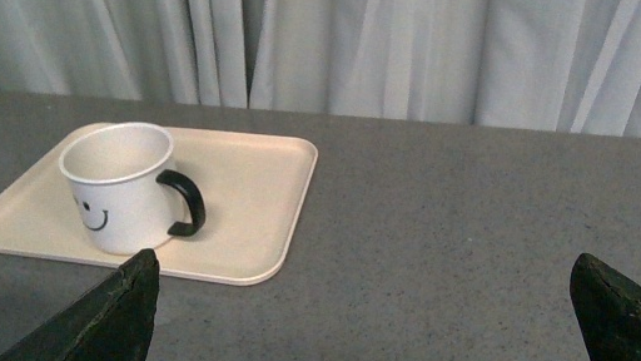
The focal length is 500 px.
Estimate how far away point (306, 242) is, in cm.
46.1
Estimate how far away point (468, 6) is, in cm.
58.7
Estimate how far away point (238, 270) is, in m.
0.432
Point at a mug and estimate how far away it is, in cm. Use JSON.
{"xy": [130, 193], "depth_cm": 40.2}
